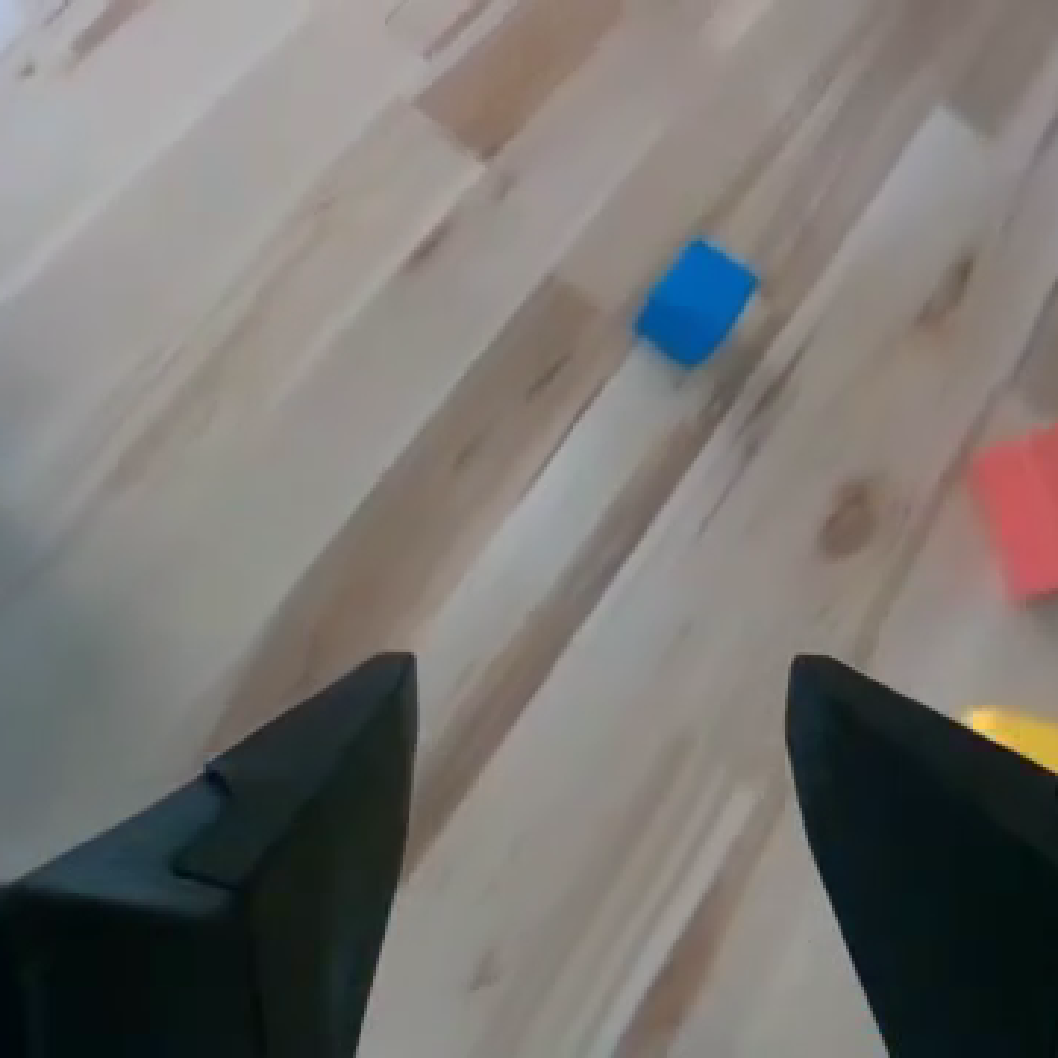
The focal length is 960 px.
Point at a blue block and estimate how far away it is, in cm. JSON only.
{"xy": [697, 298], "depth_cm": 34.6}
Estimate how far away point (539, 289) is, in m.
0.365
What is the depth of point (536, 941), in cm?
31.9
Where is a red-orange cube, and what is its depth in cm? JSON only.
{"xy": [1033, 483], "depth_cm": 36.7}
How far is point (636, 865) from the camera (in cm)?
33.1
